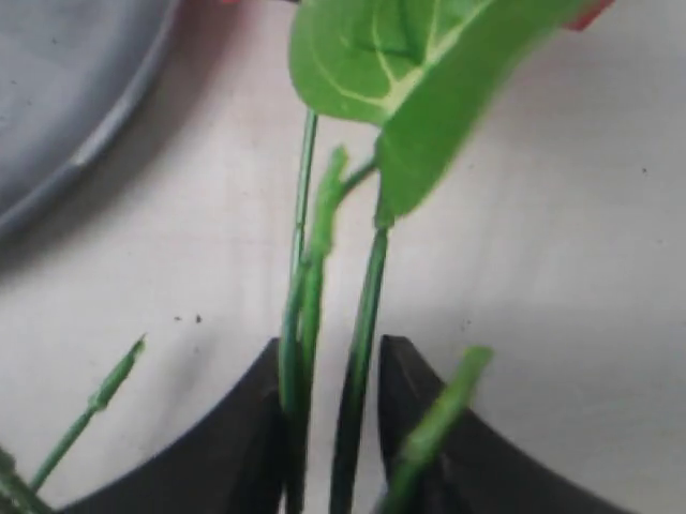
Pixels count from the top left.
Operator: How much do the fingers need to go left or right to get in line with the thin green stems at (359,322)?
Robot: 6 mm to the right
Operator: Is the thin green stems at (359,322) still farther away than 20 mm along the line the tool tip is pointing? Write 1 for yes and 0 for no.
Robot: 1
